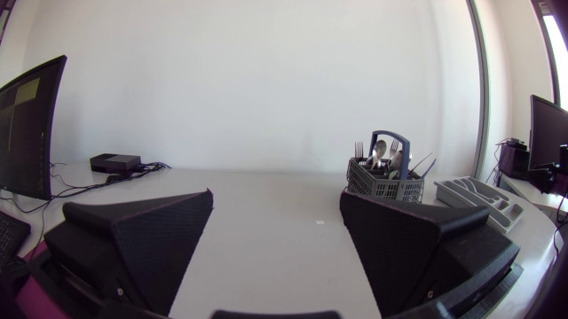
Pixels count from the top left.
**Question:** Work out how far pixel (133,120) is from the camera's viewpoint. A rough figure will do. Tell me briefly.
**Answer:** 742 mm from the camera.

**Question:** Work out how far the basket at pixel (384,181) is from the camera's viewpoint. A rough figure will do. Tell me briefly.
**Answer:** 394 mm from the camera.

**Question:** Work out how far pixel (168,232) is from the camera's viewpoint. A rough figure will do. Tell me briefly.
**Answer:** 60 mm from the camera.

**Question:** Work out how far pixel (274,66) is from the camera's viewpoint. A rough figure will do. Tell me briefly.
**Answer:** 749 mm from the camera.

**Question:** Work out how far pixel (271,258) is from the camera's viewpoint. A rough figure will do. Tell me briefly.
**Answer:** 317 mm from the camera.

